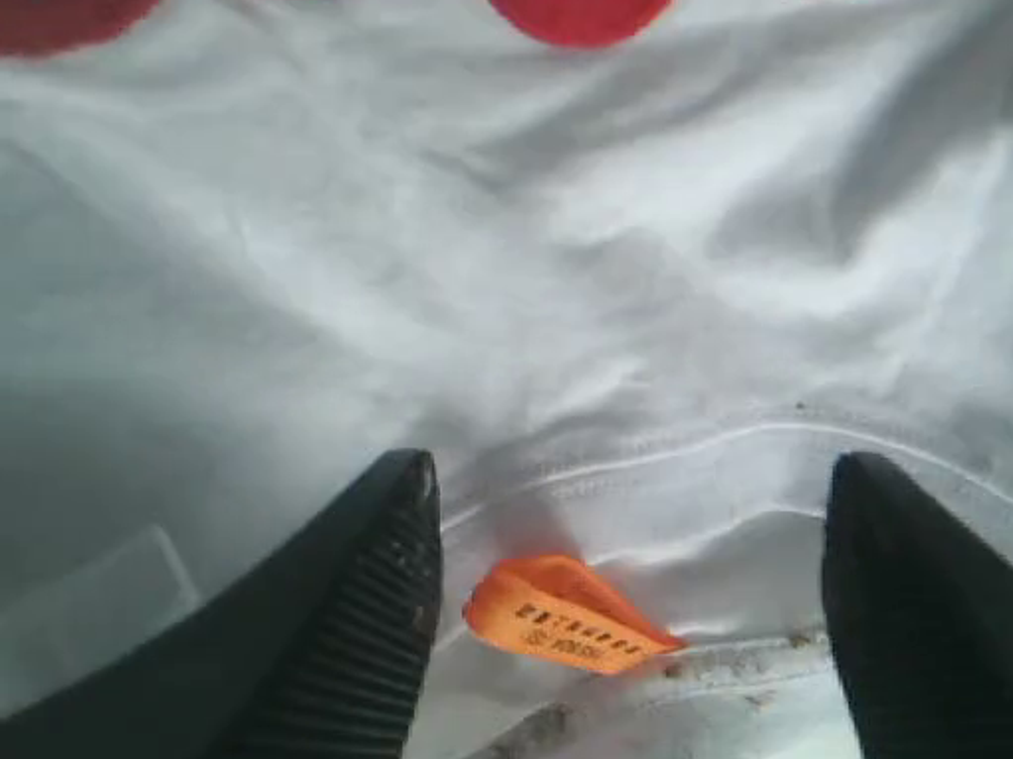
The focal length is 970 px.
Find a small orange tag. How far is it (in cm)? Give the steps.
Pixel: (567, 617)
Edges: (565, 665), (588, 565)
Apparent size = sqrt((588 - 565)^2 + (665 - 565)^2) = 103 px
Real size ≈ 1.9 cm
Depth = focal length * real size / apparent size = 970 * 1.9 / 103 = 17.9 cm
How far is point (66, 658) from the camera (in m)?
0.158
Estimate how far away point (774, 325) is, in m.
0.191
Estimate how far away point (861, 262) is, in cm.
19.3
